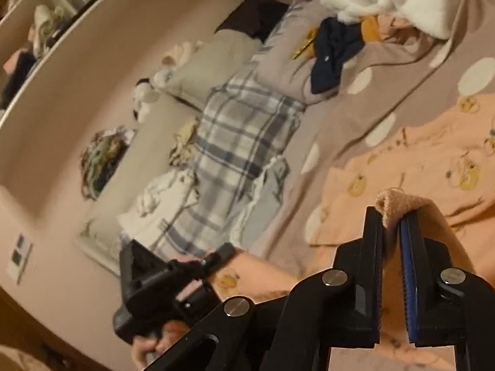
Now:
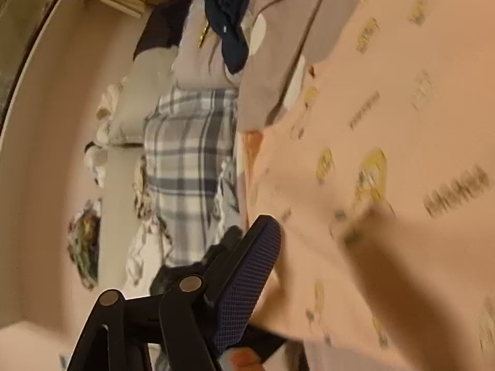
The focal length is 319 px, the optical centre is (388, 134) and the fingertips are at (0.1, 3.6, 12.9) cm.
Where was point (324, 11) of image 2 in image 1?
[423, 92]
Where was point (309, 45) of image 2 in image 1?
[402, 109]
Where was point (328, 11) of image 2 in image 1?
[426, 94]
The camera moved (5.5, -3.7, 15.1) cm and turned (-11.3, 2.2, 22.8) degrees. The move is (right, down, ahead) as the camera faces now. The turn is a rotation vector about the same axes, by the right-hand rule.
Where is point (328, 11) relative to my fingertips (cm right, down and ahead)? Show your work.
Same point in image 1: (426, 94)
Lens distortion: too large to triangulate
Depth ≈ 30.6 cm
Right of the camera ≈ -6.1 cm
Down from the camera ≈ -12.6 cm
From the fingertips = (right, down, depth) - fingertips = (-6.1, -12.6, 30.6) - (0.1, 3.6, 12.9) = (-6.2, -16.2, 17.7) cm
Between the fingers? no
